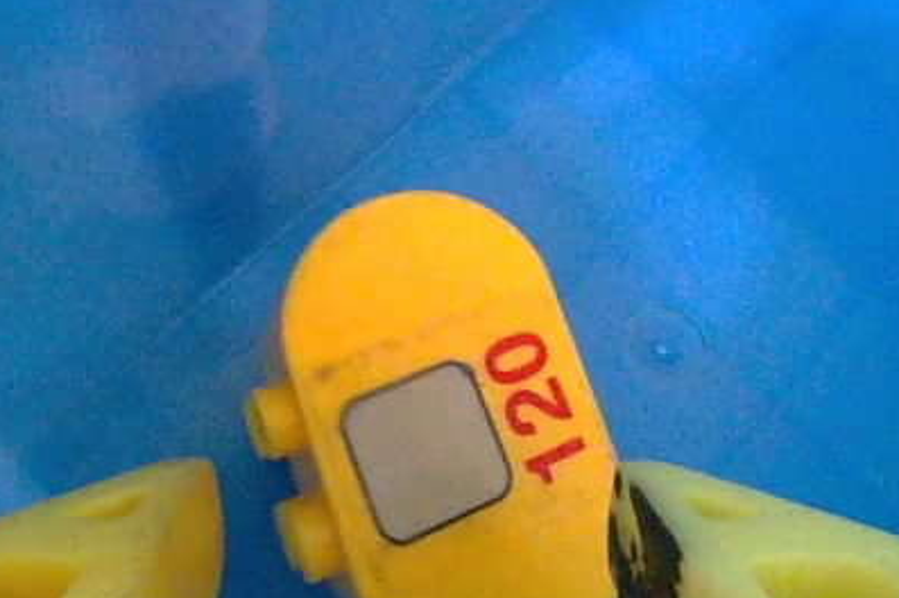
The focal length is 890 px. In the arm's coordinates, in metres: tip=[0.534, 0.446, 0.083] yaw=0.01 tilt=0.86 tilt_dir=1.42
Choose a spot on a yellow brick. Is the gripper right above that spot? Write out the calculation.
Yellow brick: at (444, 445)
Where the gripper would land: (390, 514)
Offset right in the image: about 0.006 m
Offset up in the image: about 0.008 m
Image right, in the arm's axes = (cos(yaw), sin(yaw)) = (cos(0.01), sin(0.01)) = (1.000, 0.010)
Image up, in the arm's axes = (-sin(yaw), cos(yaw)) = (-0.010, 1.000)
Move = offset right * image right + offset up * image up = 0.006 * (1.000, 0.010) + 0.008 * (-0.010, 1.000) = (0.006, 0.008) m
Goal = tip + move = (0.534, 0.446) + (0.006, 0.008) = (0.540, 0.454) m
Length of the move = sqrt(0.006^2 + 0.008^2) = 0.010 m
Lined up (within 0.02 m)? 0.010 < 0.02, so yes
